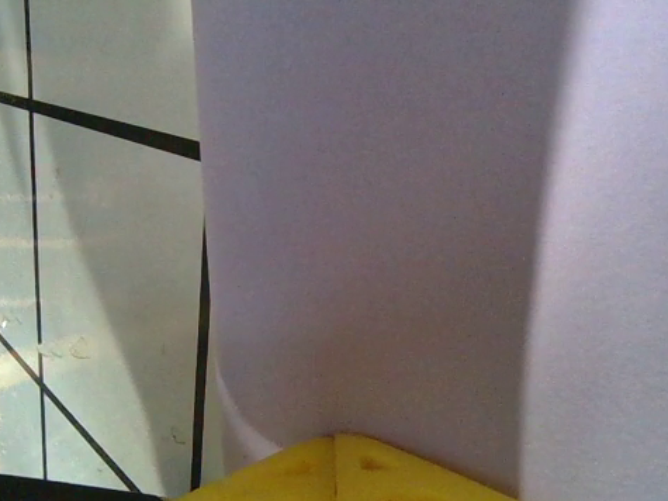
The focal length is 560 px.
Q: Give me the range from the camera to pixel [106, 420].
A: 0.625 m
B: 0.320 m
C: 0.164 m
A: C
Q: What depth would a depth sensor at the camera report for pixel [523, 210]?
A: 0.045 m
B: 0.067 m
A: B
Q: Estimate depth: pixel [262, 161].
A: 0.051 m
B: 0.096 m
A: B
